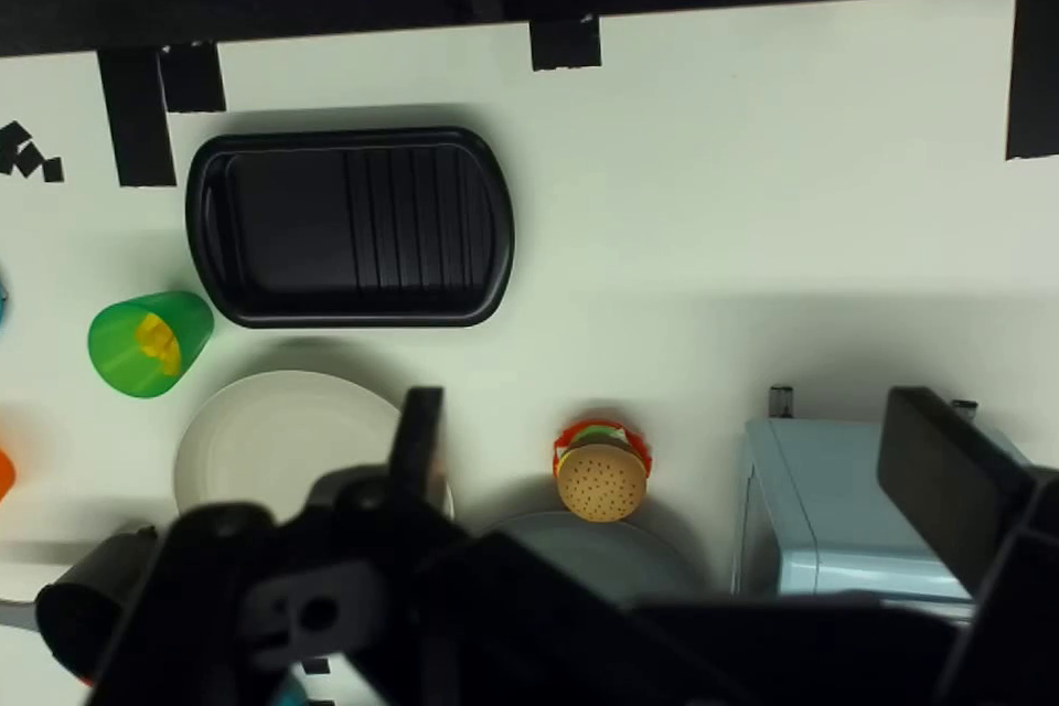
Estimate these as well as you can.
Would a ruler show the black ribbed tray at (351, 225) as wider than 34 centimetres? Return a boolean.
false
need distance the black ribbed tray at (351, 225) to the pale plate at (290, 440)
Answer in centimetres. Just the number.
20.5
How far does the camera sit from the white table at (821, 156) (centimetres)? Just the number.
57.9
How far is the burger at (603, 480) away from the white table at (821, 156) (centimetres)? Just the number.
28.6
